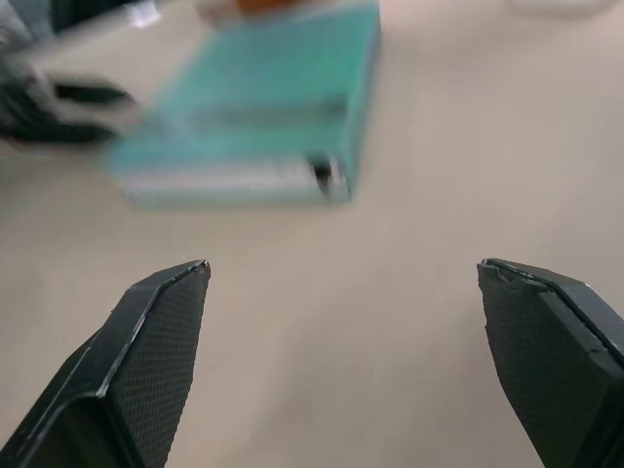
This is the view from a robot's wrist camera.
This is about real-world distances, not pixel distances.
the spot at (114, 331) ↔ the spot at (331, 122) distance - 17.2 centimeters
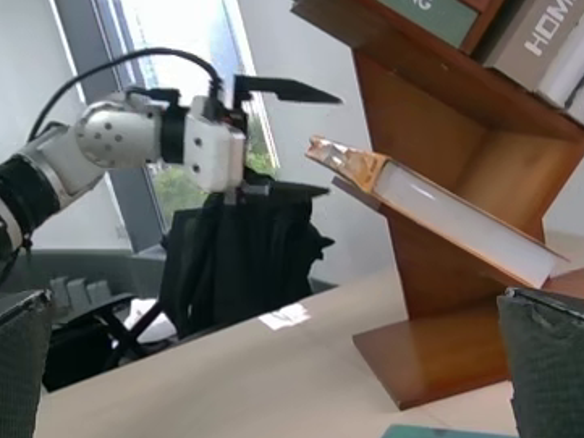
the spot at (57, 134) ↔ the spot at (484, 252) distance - 35.4 centimeters
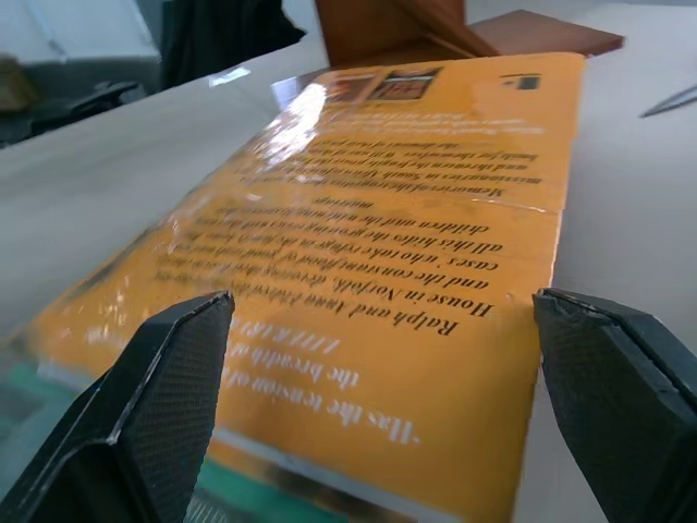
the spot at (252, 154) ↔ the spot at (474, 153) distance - 11.1 centimeters
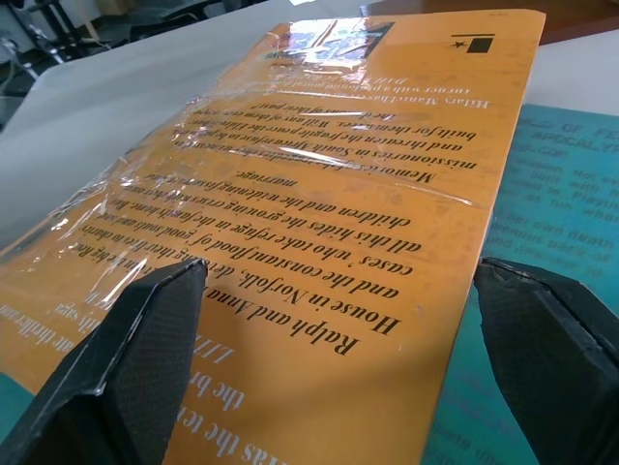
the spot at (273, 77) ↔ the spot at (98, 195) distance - 9.9 centimeters
